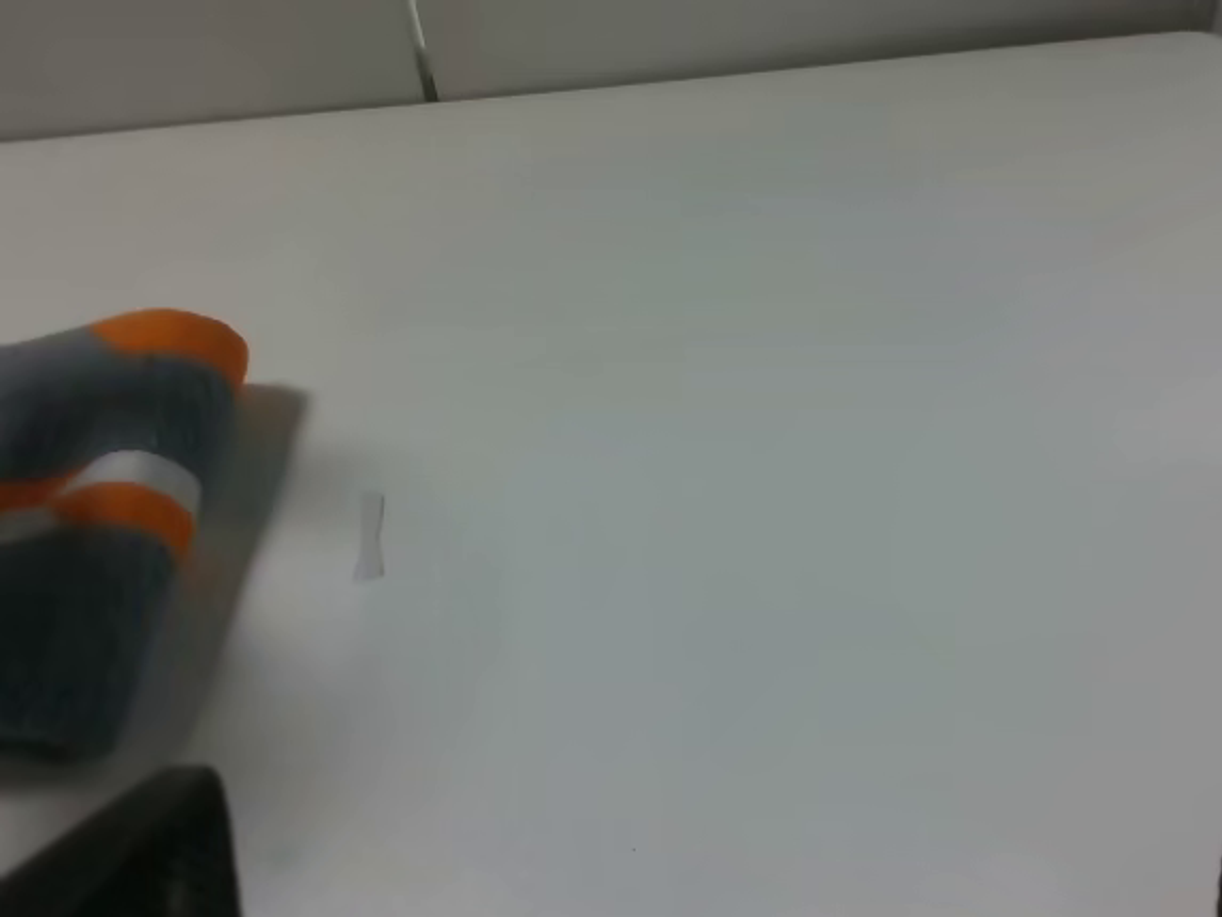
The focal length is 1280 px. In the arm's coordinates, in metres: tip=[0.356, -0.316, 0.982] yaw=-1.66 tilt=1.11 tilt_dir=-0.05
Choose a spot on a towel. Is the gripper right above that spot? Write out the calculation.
Towel: pixel (116, 406)
Spot straight below the gripper: below the image
Offset right in the image ≈ -0.219 m
Offset up in the image ≈ 0.277 m
Image right, in the arm's axes = (cos(yaw), sin(yaw)) = (cos(-1.66), sin(-1.66)) = (-0.089, -0.996)
Image up, in the arm's axes = (-sin(yaw), cos(yaw)) = (0.996, -0.089)
Move = offset right · image right + offset up · image up = -0.219 · (-0.089, -0.996) + 0.277 · (0.996, -0.089) = (0.295, 0.193) m
New position = tip + move = (0.356, -0.316) + (0.295, 0.193) = (0.651, -0.123) m
Distance to move = √(0.295² + 0.193²) = 0.353 m
Lined up (within 0.02 m)? 0.353 ≥ 0.02, so no
